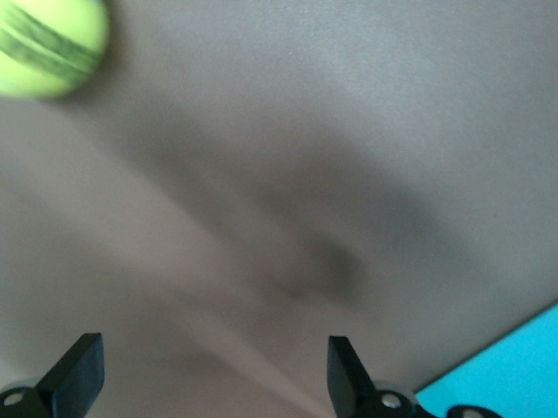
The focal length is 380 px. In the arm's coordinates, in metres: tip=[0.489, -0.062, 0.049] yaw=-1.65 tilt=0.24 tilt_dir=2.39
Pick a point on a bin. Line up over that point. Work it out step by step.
Bin: pixel (508, 376)
Spot straight below the gripper: (237, 286)
Error right in the image: about 0.143 m
Error up in the image: about -0.039 m
Image right, in the arm's axes = (cos(yaw), sin(yaw)) = (cos(-1.65), sin(-1.65)) = (-0.079, -0.997)
Image up, in the arm's axes = (-sin(yaw), cos(yaw)) = (0.997, -0.079)
Move = error right * image right + error up * image up = 0.143 * (-0.079, -0.997) + (-0.039) * (0.997, -0.079) = (-0.050, -0.139) m
Goal = tip + move = (0.489, -0.062) + (-0.050, -0.139) = (0.439, -0.201) m
Length of the move = sqrt((-0.050)^2 + (-0.139)^2) = 0.148 m
Lined up before moving (within 0.02 m)? 0.148 >= 0.02, so no
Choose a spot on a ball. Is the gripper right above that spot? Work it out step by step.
Ball: pixel (20, 30)
Spot straight below the gripper: (237, 286)
Error right in the image: about -0.081 m
Error up in the image: about 0.128 m
Image right, in the arm's axes = (cos(yaw), sin(yaw)) = (cos(-1.65), sin(-1.65)) = (-0.079, -0.997)
Image up, in the arm's axes = (-sin(yaw), cos(yaw)) = (0.997, -0.079)
Move = error right * image right + error up * image up = -0.081 * (-0.079, -0.997) + 0.128 * (0.997, -0.079) = (0.134, 0.071) m
Goal = tip + move = (0.489, -0.062) + (0.134, 0.071) = (0.623, 0.009) m
Length of the move = sqrt(0.134^2 + 0.071^2) = 0.152 m
Lined up (within 0.02 m)? 0.152 >= 0.02, so no
